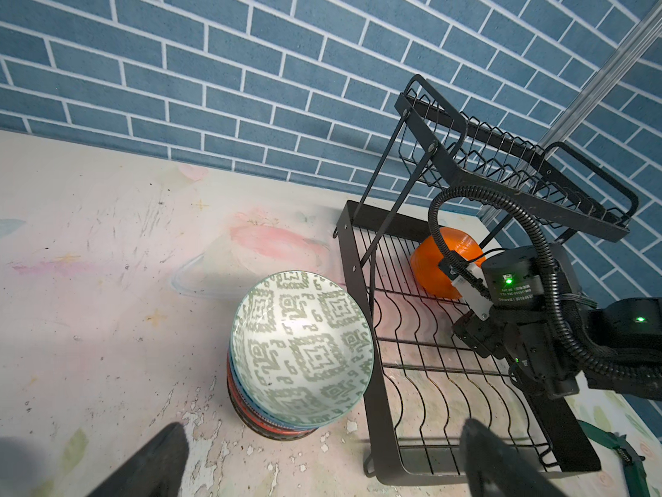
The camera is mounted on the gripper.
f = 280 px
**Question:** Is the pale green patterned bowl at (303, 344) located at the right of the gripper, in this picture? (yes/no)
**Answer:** no

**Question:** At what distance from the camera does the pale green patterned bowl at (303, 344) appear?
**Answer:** 27.4 cm

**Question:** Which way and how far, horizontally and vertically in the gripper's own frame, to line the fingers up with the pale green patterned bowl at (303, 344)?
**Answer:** left 1.4 cm / down 9.5 cm

